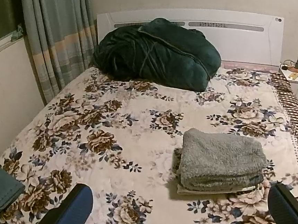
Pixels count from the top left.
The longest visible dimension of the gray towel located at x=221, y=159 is 40 centimetres.
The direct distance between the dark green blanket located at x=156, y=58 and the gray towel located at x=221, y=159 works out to 92 centimetres.
